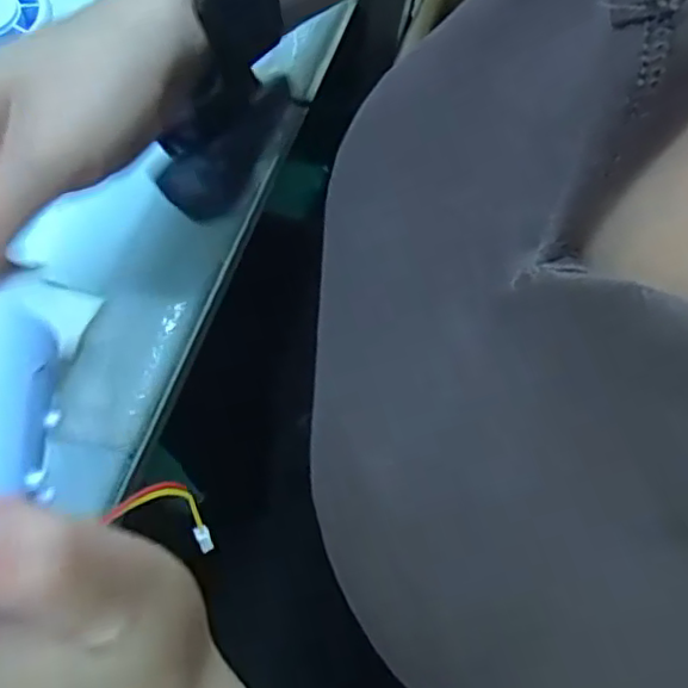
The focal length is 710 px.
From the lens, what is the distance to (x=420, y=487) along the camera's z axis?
0.177 meters

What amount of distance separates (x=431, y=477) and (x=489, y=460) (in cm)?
1.8

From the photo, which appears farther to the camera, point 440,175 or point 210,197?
point 210,197

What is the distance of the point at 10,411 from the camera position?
13.4 centimetres

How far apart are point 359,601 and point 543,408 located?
0.080 metres

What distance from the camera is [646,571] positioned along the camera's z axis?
14.0 cm

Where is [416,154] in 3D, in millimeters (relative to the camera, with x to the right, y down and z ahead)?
(18, -51, 195)

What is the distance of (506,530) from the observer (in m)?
0.159

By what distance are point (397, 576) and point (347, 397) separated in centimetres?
4.8

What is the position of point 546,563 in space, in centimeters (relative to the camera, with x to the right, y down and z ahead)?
(3.7, 4.2, 15.3)

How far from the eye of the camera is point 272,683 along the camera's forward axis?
13.14 inches

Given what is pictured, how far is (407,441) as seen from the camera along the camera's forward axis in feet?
0.589

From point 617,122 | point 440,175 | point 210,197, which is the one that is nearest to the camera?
point 617,122

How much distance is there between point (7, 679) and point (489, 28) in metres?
0.177

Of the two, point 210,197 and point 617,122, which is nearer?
point 617,122

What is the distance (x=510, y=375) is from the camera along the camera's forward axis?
159 millimetres

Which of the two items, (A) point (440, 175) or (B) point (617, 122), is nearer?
(B) point (617, 122)

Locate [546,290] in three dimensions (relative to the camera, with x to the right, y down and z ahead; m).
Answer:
(0.039, -0.012, 0.156)

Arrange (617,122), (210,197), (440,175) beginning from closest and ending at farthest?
(617,122) < (440,175) < (210,197)

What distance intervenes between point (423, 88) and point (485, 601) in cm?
12.6

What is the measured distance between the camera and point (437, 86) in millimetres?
191

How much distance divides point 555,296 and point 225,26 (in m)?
0.137

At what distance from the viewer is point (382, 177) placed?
20.5 cm
